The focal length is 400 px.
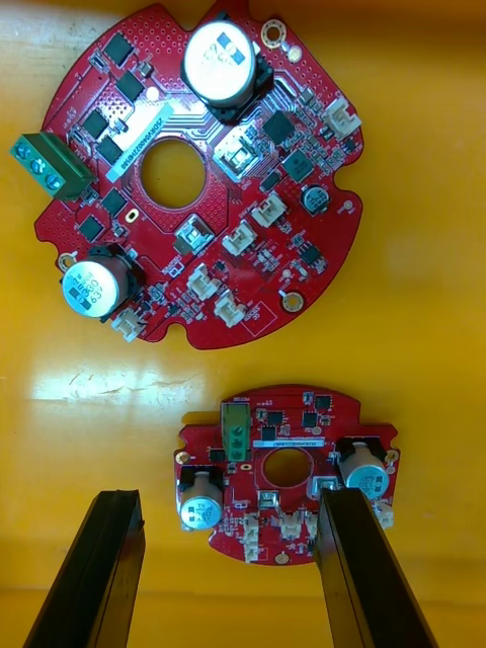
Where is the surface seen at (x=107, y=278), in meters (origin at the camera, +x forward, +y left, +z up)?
(0.104, 0.033, 0.009)

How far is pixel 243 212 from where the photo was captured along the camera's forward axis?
111 millimetres

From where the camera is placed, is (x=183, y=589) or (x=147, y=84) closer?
(x=147, y=84)

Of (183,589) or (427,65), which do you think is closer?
(427,65)

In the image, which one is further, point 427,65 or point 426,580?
point 426,580

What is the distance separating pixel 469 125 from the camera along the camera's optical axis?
11.2 cm

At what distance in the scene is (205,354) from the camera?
14.5cm

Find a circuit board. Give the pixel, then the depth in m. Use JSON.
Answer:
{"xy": [315, 431], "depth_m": 0.157}

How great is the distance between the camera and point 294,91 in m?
0.101

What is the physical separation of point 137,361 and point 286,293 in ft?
0.207

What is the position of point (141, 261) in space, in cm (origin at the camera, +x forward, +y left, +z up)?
(11.9, 2.7, 1.6)

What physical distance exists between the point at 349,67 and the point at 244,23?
3.0cm

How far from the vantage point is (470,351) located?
14.6cm

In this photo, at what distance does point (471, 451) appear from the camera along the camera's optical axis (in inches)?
6.65

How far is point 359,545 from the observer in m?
0.082

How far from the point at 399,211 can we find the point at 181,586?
0.215m

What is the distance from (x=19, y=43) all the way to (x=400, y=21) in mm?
99

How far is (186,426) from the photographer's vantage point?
0.157 m
